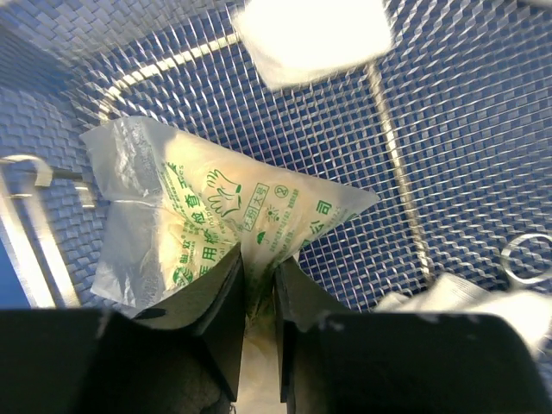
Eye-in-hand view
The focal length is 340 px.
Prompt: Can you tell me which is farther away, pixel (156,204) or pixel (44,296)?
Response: pixel (156,204)

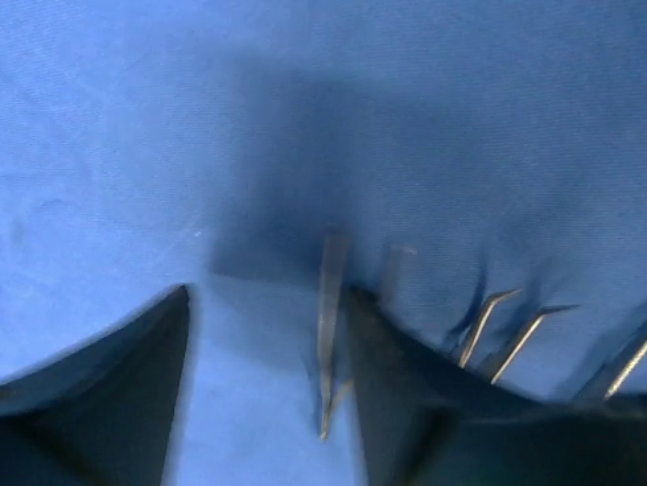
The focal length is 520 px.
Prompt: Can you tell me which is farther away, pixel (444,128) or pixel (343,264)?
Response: pixel (343,264)

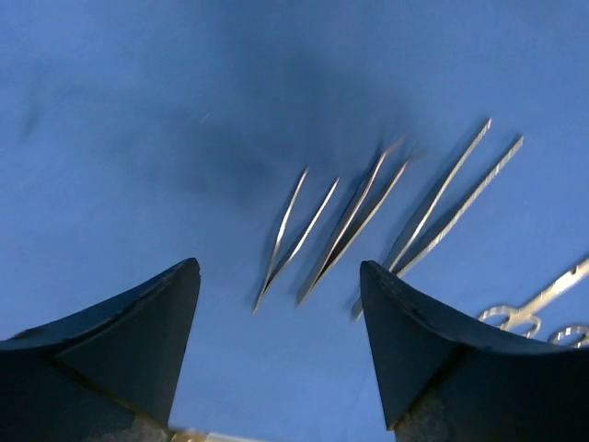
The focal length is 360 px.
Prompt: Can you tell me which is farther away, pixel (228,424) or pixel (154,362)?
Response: pixel (228,424)

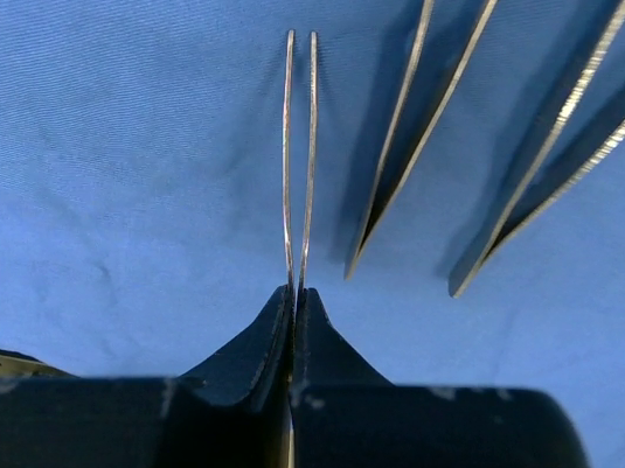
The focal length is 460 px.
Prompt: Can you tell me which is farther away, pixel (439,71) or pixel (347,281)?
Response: pixel (347,281)

